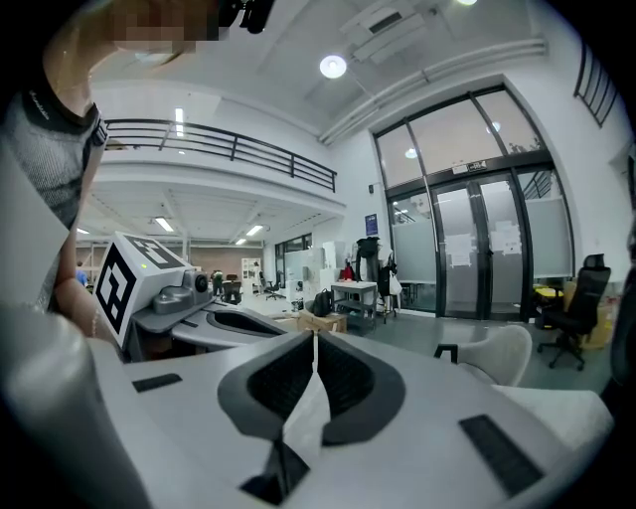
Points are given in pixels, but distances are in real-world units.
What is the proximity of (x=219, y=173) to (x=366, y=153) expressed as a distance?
10.103 ft

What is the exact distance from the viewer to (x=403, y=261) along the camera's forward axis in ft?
9.200

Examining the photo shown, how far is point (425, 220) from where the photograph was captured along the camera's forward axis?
2427 millimetres

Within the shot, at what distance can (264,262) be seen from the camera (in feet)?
17.183

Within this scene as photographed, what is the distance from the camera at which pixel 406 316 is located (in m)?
2.520

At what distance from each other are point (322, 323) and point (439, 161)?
3.576 m

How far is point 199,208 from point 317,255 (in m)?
3.122

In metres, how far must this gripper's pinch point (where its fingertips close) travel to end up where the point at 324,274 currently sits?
3.373

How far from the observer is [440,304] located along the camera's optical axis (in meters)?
2.209

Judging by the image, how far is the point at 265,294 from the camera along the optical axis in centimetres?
525.9

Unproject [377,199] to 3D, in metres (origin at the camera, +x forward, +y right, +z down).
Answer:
(2.876, 1.227, -1.248)

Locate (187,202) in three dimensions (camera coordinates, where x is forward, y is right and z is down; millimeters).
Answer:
(2561, -2858, -1253)

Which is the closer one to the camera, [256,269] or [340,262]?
[340,262]

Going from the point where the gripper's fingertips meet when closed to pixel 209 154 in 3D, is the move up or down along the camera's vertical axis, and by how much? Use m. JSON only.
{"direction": "up", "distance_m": 1.811}

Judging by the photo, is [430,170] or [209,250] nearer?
[430,170]

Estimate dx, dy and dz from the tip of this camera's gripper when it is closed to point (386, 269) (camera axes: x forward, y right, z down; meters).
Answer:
(2.421, 1.214, 0.133)

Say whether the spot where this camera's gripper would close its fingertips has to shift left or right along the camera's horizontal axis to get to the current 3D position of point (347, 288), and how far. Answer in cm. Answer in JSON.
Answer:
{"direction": "right", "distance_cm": 45.3}

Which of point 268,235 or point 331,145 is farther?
point 268,235

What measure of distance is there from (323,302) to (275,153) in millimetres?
3013

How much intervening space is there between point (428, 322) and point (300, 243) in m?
4.097

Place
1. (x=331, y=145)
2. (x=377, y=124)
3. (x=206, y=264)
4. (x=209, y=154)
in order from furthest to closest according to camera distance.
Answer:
1. (x=206, y=264)
2. (x=331, y=145)
3. (x=377, y=124)
4. (x=209, y=154)

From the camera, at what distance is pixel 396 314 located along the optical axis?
8.635ft

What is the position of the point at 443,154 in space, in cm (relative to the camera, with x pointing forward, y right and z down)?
(200.1, 238.3, -199.0)

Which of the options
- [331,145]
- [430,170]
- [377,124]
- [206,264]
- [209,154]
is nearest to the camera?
[209,154]

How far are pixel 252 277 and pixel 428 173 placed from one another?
562.6 centimetres

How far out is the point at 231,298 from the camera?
367.0cm

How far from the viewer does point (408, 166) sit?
2.582 m
